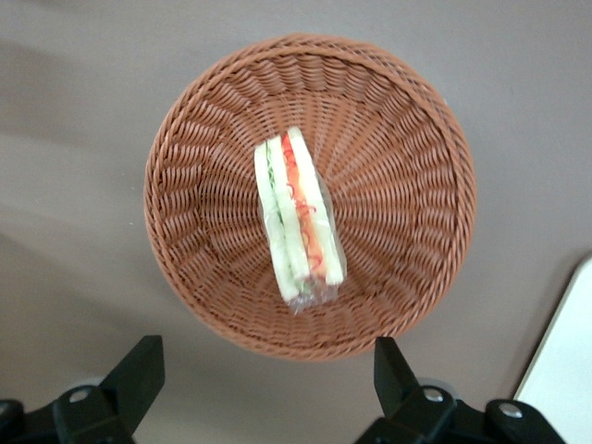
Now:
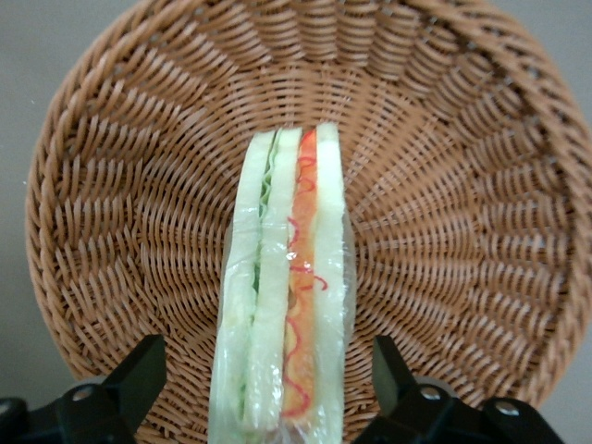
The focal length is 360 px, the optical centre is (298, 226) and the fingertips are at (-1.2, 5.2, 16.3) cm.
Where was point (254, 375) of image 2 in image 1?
[293, 258]
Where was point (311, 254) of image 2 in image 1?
[303, 197]
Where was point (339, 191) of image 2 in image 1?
[309, 162]
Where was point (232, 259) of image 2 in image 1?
[265, 213]
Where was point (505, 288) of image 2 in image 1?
[430, 224]
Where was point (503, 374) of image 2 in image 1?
[426, 277]
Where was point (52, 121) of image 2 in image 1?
[148, 177]
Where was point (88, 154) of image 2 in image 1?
[169, 190]
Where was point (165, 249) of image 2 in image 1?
[225, 233]
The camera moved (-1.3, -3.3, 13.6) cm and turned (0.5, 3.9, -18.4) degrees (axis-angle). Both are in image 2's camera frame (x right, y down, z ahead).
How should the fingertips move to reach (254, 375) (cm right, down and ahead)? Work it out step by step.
Same point in image 1: (293, 258)
Lens distortion: small
Corrected for the turn = (293, 258) rotated by (-0.5, -3.9, 18.4) degrees = (258, 254)
Shift in y = 254 - 375 = -121 px
Pixels from centre = 254 - 226 = 28 px
Depth = (focal length * move down - pixels from centre * move ahead) / shift = (360 * (-3.3) - 28 * 13.6) / (-121) = (-1188 - 380.8) / (-121) = -1568.8 / (-121) = 13.0 cm
Right of the camera = (x - centre x) * depth / focal length = (254 - 298) * 13.0 / 360 = -1.6 cm
Down from the camera = (y - centre y) * depth / focal length = (375 - 226) * 13.0 / 360 = 5.4 cm
Offset = (right, down, depth) - fingertips = (-1.6, 5.4, 13.0) - (-1.2, 5.2, 16.3) = (-0.4, 0.2, -3.3) cm
Would the fingertips close on that exact spot? maybe
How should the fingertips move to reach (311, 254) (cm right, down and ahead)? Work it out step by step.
Same point in image 1: (303, 197)
Lens distortion: small
Corrected for the turn = (303, 197) rotated by (-0.5, -3.9, 18.4) degrees = (287, 199)
Shift in y = 199 - 254 = -55 px
Pixels from centre = 199 - 226 = -27 px
Depth = (focal length * move down - pixels from centre * move ahead) / shift = (360 * (-3.3) - (-27) * 13.6) / (-55) = (-1188 - (-367.2)) / (-55) = -820.8 / (-55) = 14.9 cm
Right of the camera = (x - centre x) * depth / focal length = (311 - 298) * 14.9 / 360 = 0.5 cm
Down from the camera = (y - centre y) * depth / focal length = (254 - 226) * 14.9 / 360 = 1.2 cm
Offset = (right, down, depth) - fingertips = (0.5, 1.2, 14.9) - (-1.2, 5.2, 16.3) = (1.7, -4.0, -1.4) cm
Would the fingertips close on that exact spot? no
